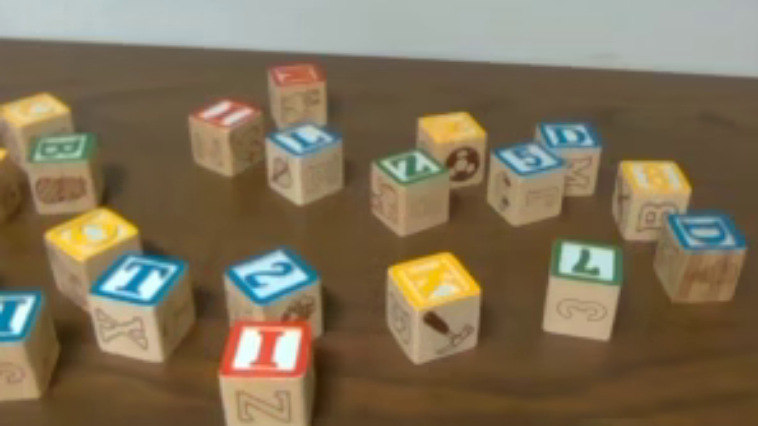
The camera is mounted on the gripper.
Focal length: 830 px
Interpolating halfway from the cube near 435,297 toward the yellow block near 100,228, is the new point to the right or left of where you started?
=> left
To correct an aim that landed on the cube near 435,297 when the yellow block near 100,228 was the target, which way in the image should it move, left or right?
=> left
